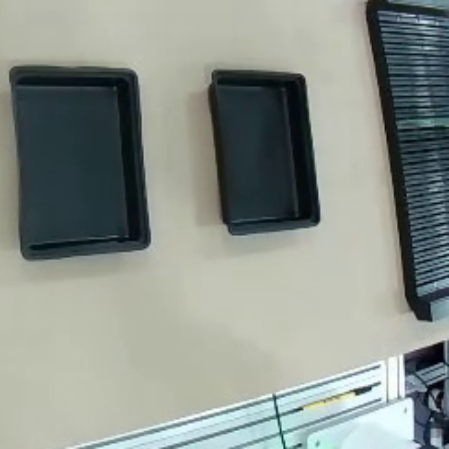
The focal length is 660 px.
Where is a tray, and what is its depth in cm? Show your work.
Pixel: (76, 115)
Endpoints: (18, 163), (140, 156)
Size in pixels = sqrt((140 - 18)^2 + (163 - 156)^2) = 122 px
Physical size ≈ 12.8 cm
Distance = focal length * physical size / size in pixels = 660 * 12.8 / 122 = 69.2 cm
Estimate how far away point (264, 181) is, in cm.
78.7
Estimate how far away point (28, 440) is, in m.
0.666
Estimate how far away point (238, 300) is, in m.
0.779
